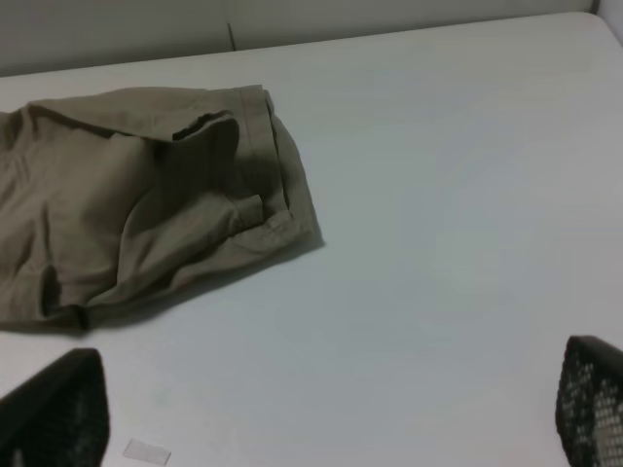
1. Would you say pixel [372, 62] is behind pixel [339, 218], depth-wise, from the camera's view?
yes
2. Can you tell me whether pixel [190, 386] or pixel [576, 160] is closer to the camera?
pixel [190, 386]
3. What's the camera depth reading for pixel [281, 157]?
0.552 m
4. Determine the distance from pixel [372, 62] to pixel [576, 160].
0.240 m
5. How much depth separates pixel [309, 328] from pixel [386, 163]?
0.107 m
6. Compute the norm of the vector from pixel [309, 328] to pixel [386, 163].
0.185 m
